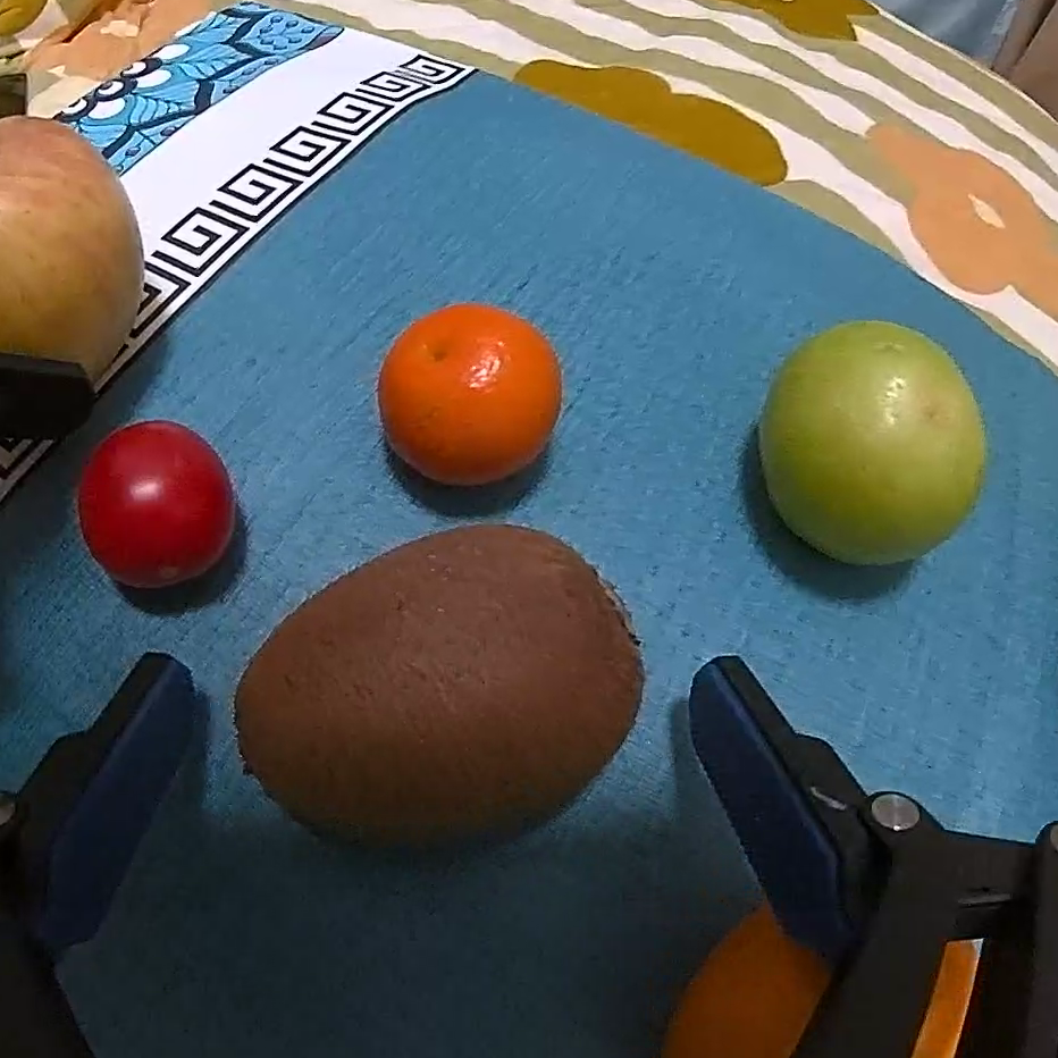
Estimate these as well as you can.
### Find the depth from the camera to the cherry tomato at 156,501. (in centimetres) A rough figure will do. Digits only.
12

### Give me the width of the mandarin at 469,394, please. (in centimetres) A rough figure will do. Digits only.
4

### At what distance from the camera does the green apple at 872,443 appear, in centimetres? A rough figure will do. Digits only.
11

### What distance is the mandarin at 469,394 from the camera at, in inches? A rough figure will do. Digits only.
5

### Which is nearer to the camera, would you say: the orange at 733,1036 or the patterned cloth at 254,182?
orange

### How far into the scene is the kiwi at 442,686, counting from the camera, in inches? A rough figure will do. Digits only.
4

